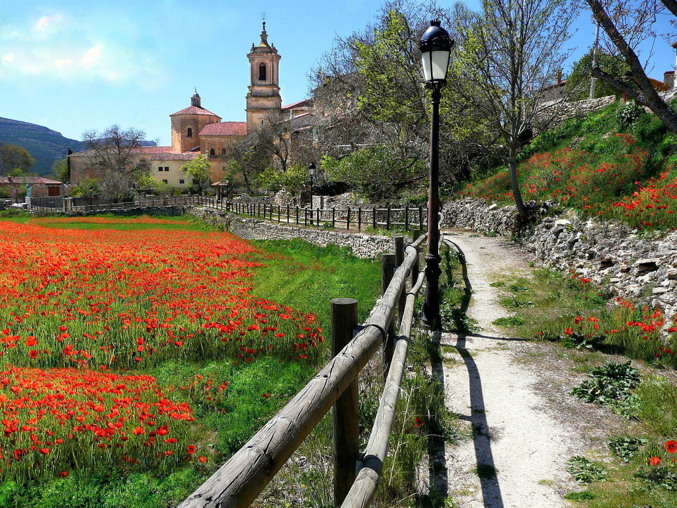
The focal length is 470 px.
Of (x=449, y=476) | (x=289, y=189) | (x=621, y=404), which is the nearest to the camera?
(x=449, y=476)

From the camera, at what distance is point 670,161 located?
11641 millimetres

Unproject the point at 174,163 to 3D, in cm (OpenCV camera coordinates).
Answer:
(-2641, -1457, 7631)

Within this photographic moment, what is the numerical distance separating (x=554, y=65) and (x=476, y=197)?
7.96 m

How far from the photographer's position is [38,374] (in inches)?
221

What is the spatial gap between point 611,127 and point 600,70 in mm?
11958

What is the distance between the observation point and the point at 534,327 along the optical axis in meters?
7.14

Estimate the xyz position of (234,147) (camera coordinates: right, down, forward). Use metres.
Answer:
(-13.95, -14.31, 63.34)

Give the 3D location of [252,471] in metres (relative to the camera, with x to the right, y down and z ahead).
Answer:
(-0.29, 0.72, 1.58)

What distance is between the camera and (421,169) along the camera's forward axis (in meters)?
25.2

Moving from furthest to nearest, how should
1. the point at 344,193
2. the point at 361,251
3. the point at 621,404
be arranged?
the point at 344,193
the point at 361,251
the point at 621,404

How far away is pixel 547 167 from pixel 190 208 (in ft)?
118

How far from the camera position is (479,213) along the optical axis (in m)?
20.6

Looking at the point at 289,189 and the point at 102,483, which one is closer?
the point at 102,483

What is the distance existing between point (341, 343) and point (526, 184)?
1710 centimetres

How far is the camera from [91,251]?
14617mm

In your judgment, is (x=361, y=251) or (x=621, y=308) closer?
(x=621, y=308)

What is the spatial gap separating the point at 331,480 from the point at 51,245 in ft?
49.3

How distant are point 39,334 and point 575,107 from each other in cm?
2224

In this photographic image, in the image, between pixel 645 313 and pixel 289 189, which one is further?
pixel 289 189

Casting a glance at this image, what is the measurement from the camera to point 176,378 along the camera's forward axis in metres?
6.01

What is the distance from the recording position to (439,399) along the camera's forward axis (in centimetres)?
451

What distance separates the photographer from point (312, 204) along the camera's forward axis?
3197cm
